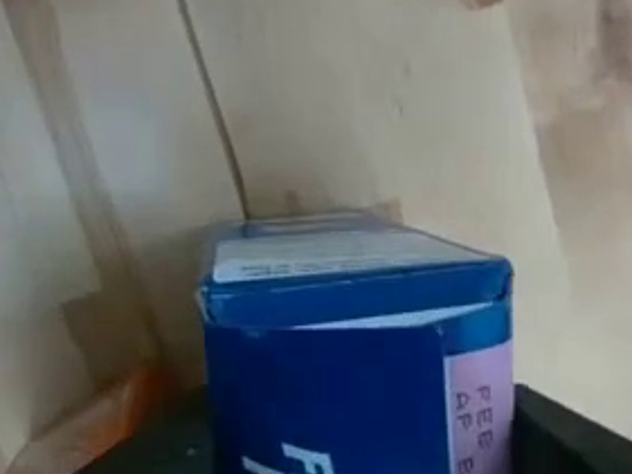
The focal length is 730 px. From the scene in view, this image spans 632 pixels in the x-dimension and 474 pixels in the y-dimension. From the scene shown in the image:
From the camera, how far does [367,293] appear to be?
9.0cm

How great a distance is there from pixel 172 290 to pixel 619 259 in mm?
135

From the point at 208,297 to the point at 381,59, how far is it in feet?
0.45

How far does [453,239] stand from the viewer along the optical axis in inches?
8.53

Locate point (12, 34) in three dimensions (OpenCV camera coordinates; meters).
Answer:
(-0.080, -0.053, 0.196)

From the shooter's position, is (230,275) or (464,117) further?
(464,117)

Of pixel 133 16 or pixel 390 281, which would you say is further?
pixel 133 16

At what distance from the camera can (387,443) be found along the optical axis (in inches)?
3.48

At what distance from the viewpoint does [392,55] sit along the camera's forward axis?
0.21 meters

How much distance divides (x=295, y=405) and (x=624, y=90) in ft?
0.57

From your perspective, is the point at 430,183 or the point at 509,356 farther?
the point at 430,183

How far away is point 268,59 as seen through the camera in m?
0.20

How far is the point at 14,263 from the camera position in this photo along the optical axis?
201mm

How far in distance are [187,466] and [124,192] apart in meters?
0.14

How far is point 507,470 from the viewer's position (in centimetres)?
9.3

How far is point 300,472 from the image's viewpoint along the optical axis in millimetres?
89

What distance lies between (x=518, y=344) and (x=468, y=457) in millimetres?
139

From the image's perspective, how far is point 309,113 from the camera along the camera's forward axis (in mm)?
208

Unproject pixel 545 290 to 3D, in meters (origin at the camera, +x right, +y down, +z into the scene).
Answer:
(0.069, 0.017, 0.222)

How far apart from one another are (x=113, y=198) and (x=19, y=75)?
0.04 metres

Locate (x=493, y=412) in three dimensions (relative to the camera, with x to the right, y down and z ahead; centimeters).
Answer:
(2.3, 2.2, 9.2)
